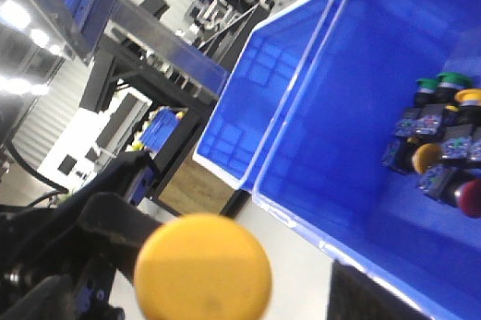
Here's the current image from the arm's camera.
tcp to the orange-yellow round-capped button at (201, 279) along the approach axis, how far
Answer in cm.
0.6
